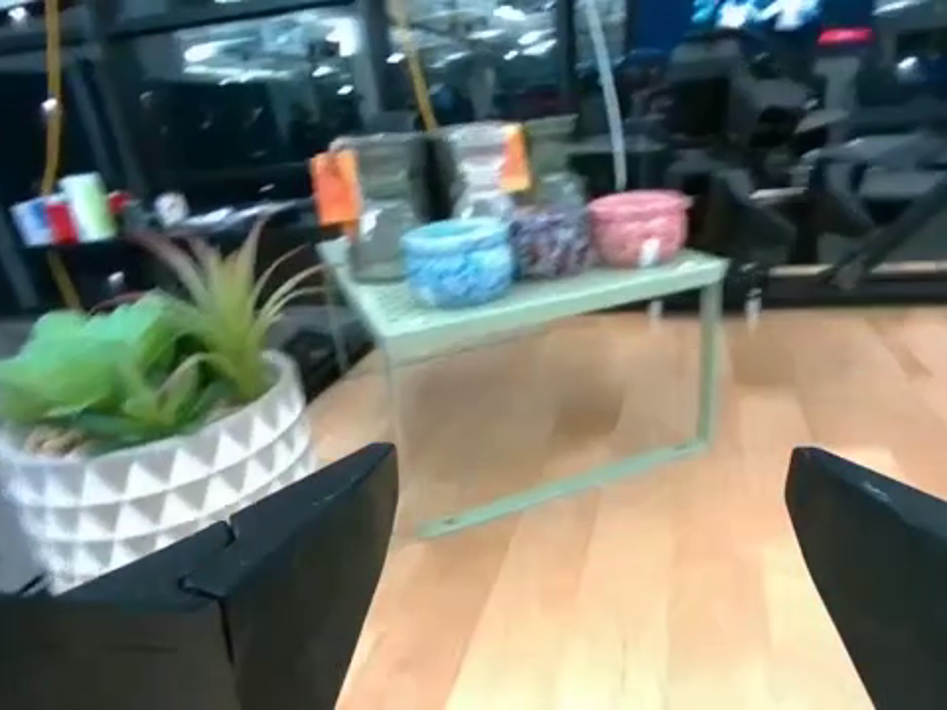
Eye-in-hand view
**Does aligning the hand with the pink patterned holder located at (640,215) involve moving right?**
Yes.

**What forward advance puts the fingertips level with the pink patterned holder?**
About 11.9 inches.

